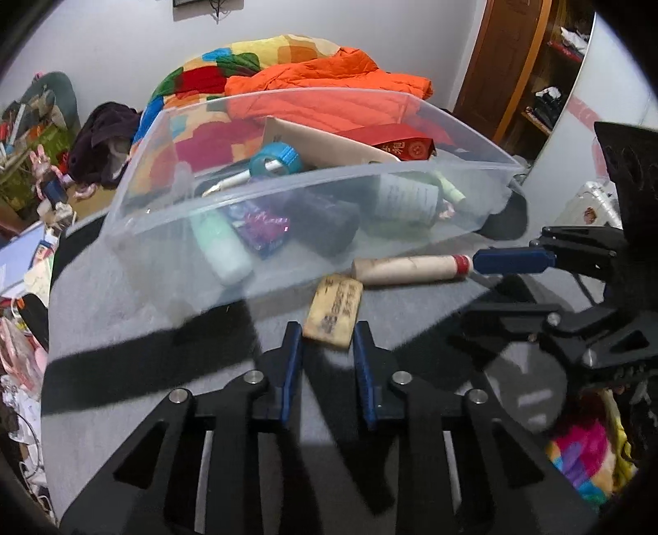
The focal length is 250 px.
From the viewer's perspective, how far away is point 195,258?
0.10 meters

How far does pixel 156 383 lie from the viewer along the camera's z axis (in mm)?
100

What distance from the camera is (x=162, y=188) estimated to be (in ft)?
0.45

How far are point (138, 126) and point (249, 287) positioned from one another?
2.761 ft

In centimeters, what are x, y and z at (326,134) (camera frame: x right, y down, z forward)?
(-0.2, -10.0, 17.5)

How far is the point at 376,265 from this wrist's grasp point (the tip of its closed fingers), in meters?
0.05

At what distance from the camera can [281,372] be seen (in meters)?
0.08

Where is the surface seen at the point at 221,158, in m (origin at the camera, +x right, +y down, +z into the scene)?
(-0.103, -0.103, 0.212)

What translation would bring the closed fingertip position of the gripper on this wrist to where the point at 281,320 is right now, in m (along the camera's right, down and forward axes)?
(-0.025, -0.005, 0.003)

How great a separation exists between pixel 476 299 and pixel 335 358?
4.10 inches

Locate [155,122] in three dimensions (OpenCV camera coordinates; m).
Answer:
(-0.129, -0.106, 0.132)

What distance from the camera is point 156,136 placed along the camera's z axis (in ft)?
0.41

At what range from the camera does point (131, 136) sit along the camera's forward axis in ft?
1.78

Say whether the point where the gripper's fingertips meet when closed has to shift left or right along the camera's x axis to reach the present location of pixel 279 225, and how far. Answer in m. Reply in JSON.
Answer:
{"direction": "left", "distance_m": 0.021}

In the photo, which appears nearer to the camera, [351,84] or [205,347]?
[205,347]

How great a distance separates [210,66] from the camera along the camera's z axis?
523mm

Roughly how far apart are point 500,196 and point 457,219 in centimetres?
5.1

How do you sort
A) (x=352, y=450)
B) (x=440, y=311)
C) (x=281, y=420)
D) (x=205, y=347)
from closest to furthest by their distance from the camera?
(x=281, y=420) < (x=352, y=450) < (x=205, y=347) < (x=440, y=311)

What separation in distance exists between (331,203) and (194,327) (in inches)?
3.89

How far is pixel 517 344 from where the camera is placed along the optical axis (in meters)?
0.13

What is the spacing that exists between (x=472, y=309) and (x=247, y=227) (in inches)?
4.40

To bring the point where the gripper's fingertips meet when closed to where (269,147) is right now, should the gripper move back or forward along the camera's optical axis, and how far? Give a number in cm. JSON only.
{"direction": "forward", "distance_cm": 4.3}

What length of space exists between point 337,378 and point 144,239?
106 millimetres

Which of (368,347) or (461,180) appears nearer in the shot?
(368,347)

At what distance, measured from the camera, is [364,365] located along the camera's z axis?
89 mm

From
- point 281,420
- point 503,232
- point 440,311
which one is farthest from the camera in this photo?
point 503,232

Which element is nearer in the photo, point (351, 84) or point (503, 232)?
point (503, 232)
